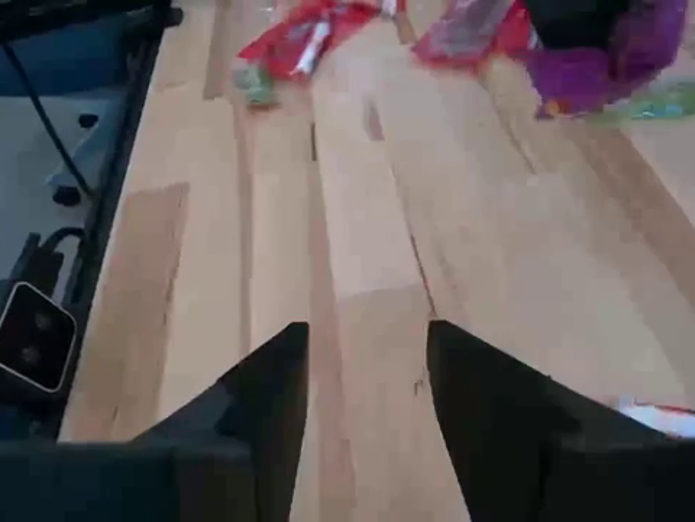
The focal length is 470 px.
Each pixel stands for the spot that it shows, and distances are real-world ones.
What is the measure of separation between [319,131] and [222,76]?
0.125 metres

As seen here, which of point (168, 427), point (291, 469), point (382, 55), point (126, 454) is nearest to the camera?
point (126, 454)

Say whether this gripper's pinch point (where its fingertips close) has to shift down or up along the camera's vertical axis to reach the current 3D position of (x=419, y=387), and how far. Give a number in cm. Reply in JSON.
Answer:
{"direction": "down", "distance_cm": 3.7}

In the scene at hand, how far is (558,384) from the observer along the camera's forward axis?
7.5 cm

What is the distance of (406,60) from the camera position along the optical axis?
357 mm

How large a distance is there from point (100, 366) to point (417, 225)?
184mm

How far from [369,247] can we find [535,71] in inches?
7.06

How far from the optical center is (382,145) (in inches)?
11.95

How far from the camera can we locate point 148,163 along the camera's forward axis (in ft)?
1.093

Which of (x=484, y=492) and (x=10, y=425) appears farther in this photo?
(x=10, y=425)

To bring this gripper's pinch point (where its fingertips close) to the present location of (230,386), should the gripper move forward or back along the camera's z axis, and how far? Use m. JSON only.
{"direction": "back", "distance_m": 0.038}

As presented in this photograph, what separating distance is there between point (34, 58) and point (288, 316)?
3.403ft

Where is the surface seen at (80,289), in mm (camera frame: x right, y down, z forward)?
(-159, 17, 272)

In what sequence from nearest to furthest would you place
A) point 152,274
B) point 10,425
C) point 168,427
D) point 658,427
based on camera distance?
point 168,427 → point 658,427 → point 10,425 → point 152,274

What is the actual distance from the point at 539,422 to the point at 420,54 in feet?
1.137

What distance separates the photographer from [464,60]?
344 mm

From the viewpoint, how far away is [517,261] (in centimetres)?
23.7

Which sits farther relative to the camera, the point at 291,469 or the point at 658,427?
the point at 658,427

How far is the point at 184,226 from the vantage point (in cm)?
28.9

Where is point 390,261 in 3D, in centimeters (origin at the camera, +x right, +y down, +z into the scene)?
(2.2, 0.0, 24.9)

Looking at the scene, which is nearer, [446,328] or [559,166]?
[446,328]

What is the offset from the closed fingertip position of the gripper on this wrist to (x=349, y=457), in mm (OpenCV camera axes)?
(-5, 62, 84)

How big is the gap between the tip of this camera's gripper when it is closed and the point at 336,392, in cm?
11.0

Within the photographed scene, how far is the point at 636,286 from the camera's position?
219 millimetres

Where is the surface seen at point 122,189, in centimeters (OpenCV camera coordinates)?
(-15.7, -5.0, 32.1)

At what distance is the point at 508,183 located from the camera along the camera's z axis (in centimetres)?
26.8

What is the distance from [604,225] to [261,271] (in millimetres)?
180
